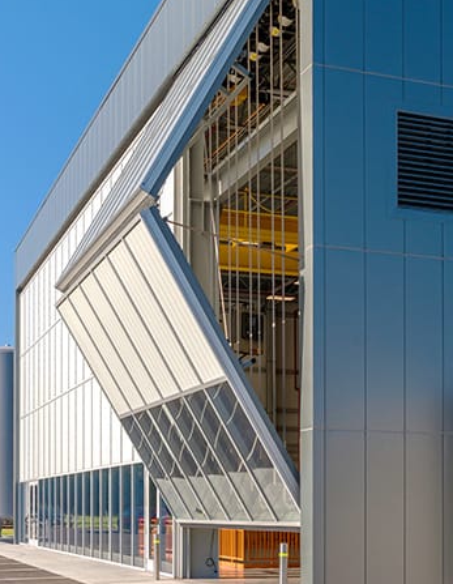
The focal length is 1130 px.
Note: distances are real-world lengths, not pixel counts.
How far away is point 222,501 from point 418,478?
14.2ft

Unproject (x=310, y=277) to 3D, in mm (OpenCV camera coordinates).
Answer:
(1261, -219, 17176)

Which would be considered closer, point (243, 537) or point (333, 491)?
point (333, 491)

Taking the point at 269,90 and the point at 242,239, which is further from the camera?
the point at 242,239

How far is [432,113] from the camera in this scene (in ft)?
60.2

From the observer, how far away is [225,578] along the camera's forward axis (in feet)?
80.8

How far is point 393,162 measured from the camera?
18.0 meters

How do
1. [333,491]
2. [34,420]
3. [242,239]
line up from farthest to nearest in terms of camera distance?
1. [34,420]
2. [242,239]
3. [333,491]

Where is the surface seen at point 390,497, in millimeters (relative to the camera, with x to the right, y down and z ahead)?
(2462, 3066, 17215)

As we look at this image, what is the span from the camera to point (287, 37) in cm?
2186

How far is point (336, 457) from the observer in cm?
1688

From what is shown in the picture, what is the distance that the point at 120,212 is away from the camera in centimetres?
1848

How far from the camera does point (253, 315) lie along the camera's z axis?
3216 centimetres

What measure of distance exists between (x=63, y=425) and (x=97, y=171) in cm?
957

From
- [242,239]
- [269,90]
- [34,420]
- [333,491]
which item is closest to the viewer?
[333,491]

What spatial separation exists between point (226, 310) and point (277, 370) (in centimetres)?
361

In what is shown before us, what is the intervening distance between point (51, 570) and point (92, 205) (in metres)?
10.9

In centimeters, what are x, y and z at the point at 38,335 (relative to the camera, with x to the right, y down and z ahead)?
(-729, 167, 4386)

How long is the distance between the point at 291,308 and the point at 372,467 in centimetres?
1626

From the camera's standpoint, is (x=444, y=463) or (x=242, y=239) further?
(x=242, y=239)

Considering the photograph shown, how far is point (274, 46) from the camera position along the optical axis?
2214 cm

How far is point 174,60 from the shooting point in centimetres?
2459

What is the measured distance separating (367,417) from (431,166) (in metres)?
4.22
